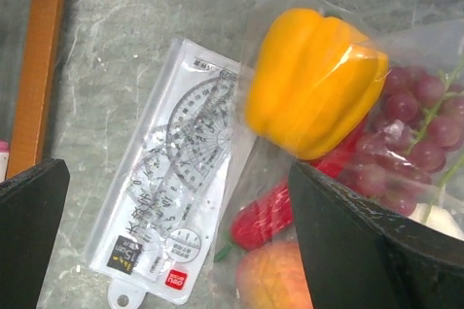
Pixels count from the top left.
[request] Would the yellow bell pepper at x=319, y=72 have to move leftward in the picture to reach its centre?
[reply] yes
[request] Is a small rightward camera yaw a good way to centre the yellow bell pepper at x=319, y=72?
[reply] yes
